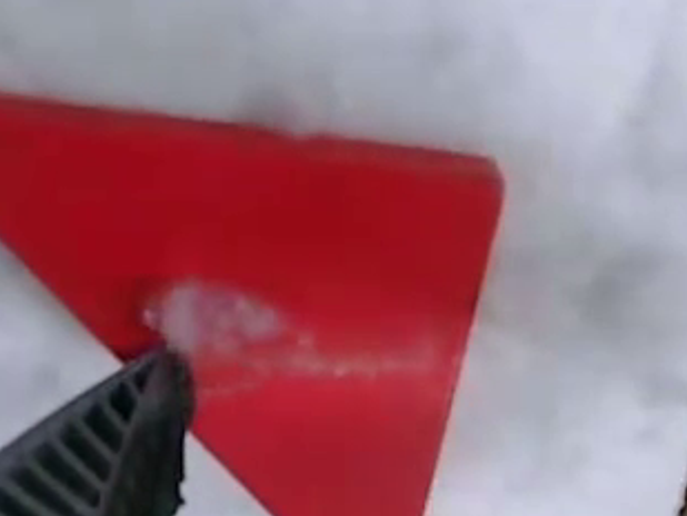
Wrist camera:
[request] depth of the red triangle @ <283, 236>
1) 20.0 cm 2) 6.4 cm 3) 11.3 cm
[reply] 3) 11.3 cm
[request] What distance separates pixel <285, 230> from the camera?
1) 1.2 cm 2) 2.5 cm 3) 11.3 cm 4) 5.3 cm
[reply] 3) 11.3 cm
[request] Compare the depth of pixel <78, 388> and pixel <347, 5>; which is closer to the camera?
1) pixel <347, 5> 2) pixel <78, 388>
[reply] 1) pixel <347, 5>
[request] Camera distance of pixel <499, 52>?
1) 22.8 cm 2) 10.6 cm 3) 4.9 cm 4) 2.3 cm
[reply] 2) 10.6 cm
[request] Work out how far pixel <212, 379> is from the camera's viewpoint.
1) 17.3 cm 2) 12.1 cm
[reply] 2) 12.1 cm
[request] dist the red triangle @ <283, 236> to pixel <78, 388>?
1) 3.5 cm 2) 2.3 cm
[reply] 1) 3.5 cm
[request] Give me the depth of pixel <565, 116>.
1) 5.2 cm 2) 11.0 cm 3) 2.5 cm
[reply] 2) 11.0 cm
